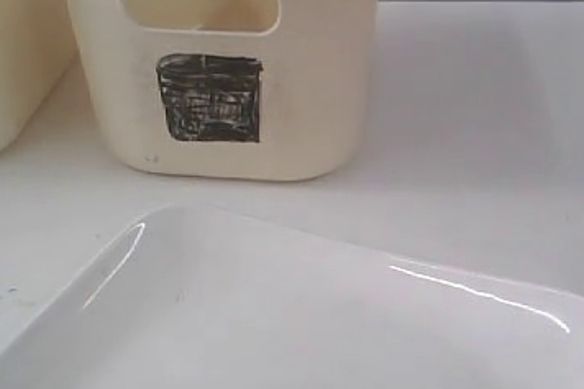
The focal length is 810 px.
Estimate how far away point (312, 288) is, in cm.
39.2
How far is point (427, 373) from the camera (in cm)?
34.7
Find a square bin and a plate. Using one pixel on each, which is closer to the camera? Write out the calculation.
Square bin: at (220, 48), depth ~ 40.8 cm
Plate: at (276, 376), depth ~ 34.6 cm
Depths: 34.6 < 40.8
Closer to the camera: plate
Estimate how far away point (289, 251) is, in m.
0.40
